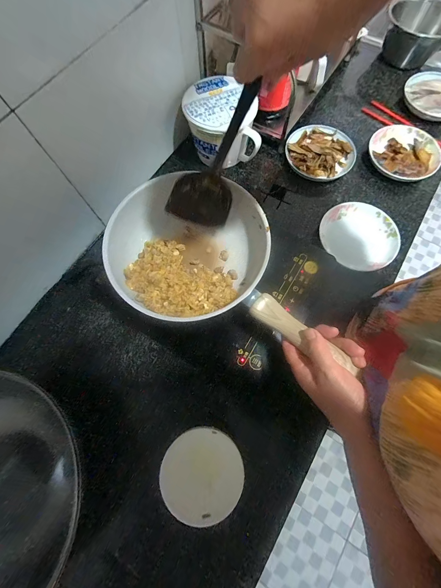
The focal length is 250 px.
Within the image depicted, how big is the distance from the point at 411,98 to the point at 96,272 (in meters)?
0.865

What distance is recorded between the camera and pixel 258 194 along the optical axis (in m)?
0.562

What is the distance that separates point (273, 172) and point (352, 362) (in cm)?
47.4

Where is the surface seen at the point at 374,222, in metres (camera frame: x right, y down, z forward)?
(0.324, -0.150, 0.522)

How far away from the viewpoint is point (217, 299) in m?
0.389

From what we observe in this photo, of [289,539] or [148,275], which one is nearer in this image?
[148,275]

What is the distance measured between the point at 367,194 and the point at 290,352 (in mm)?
451

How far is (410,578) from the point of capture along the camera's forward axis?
0.217 metres

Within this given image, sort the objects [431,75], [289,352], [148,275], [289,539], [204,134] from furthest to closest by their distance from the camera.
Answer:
1. [289,539]
2. [431,75]
3. [204,134]
4. [148,275]
5. [289,352]

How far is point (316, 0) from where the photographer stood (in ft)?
0.430

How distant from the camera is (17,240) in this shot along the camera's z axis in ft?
1.600

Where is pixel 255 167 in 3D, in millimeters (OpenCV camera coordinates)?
(83, -300, 587)

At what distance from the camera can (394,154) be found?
56.4 centimetres

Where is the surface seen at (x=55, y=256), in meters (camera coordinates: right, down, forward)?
(-0.346, -0.079, 0.521)

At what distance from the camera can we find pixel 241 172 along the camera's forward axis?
579mm

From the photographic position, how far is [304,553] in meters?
1.008

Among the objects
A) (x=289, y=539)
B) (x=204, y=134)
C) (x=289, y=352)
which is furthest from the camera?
(x=289, y=539)

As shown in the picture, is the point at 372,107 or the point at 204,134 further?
the point at 372,107

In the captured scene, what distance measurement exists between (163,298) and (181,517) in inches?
11.59

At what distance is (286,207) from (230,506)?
553 mm

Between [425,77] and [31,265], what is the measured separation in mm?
1022

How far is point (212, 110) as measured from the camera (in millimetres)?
484

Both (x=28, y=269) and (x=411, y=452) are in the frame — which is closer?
(x=411, y=452)
